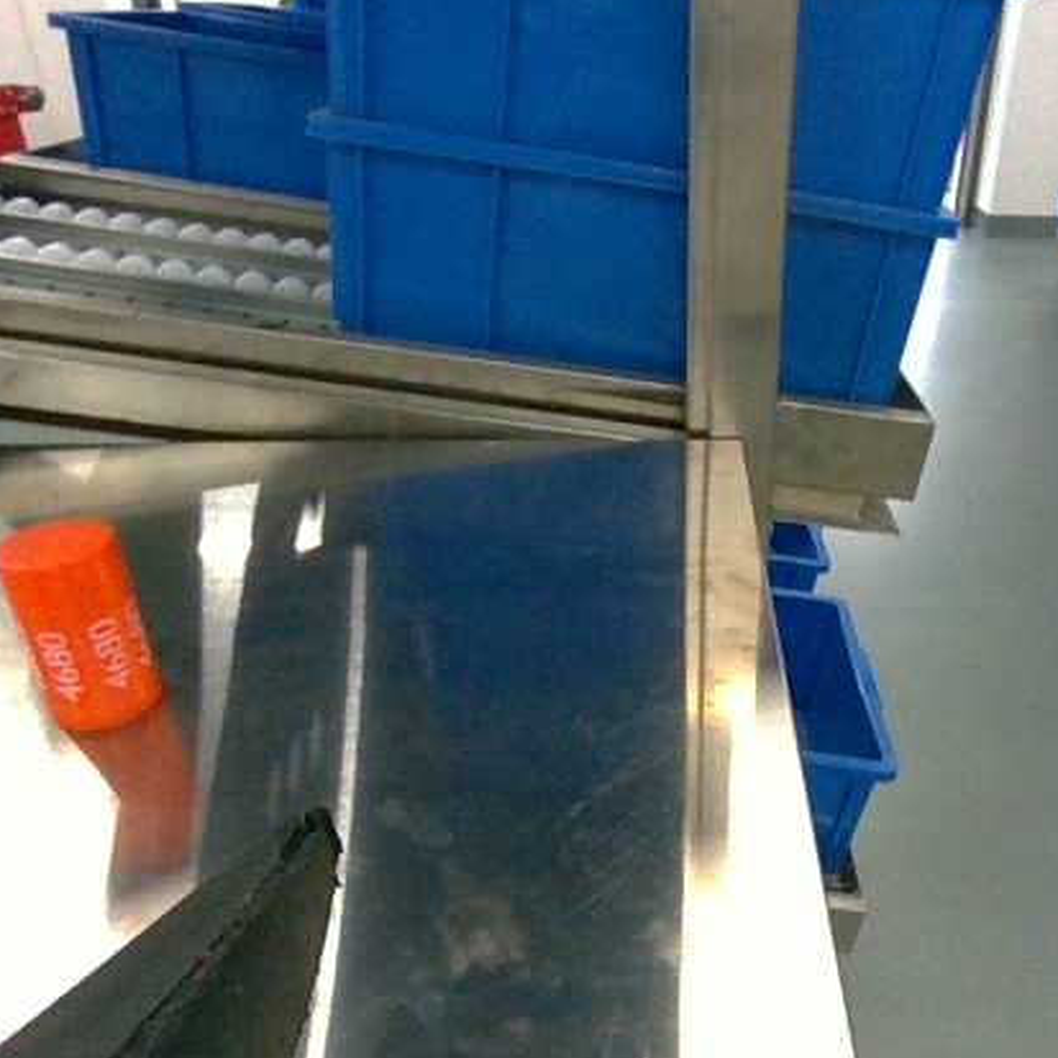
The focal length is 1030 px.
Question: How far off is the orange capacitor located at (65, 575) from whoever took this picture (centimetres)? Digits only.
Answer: 41.3

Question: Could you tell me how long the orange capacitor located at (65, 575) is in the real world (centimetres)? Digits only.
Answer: 9.1

